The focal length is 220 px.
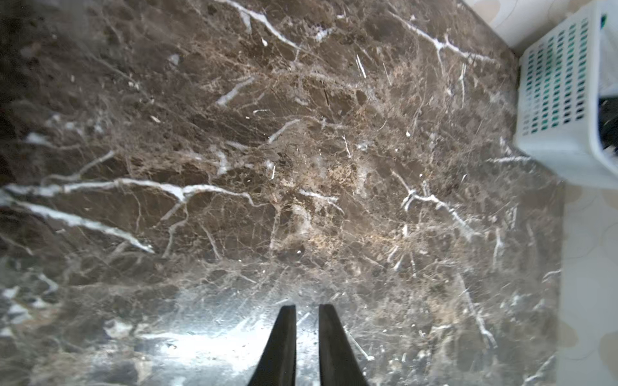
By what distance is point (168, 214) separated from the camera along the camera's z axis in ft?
0.57

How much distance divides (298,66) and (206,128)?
0.372 ft

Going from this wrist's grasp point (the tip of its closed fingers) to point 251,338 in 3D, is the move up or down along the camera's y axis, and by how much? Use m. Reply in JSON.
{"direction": "down", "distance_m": 0.076}

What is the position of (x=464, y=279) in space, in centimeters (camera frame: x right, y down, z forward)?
(25.0, 12.9, 34.1)

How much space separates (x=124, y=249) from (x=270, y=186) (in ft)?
0.40

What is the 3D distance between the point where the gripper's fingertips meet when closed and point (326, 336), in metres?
0.02

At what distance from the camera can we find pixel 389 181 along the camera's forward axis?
0.909 feet

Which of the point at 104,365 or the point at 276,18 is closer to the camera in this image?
the point at 104,365

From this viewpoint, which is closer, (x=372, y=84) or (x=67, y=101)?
(x=67, y=101)

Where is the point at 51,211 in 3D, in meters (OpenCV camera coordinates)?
(-0.172, 0.012, 0.145)

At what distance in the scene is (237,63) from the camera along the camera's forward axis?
19.9cm

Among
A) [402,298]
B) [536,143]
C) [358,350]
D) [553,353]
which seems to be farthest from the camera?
[553,353]

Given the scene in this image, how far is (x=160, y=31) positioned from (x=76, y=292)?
19.3 cm

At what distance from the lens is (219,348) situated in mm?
188

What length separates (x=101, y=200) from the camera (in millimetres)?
157

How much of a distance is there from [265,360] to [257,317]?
0.15 m

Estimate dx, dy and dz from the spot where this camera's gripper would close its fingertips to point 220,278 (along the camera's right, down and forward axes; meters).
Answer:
(-0.076, 0.020, 0.094)

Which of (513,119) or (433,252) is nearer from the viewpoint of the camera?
(433,252)

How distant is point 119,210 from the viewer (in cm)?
16.1

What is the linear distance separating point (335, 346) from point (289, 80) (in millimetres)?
218

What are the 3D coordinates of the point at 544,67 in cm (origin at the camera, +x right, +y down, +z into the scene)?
(42.3, -20.9, 38.4)

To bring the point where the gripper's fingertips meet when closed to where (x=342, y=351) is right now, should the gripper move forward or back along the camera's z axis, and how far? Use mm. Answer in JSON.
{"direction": "back", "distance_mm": 29}

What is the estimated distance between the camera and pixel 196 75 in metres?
0.18

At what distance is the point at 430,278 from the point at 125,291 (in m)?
0.35

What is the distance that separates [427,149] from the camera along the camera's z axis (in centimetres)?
31.0

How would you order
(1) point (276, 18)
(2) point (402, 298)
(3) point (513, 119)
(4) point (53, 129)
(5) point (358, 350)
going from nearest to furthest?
(4) point (53, 129) → (1) point (276, 18) → (5) point (358, 350) → (2) point (402, 298) → (3) point (513, 119)

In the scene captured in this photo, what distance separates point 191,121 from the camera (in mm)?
182
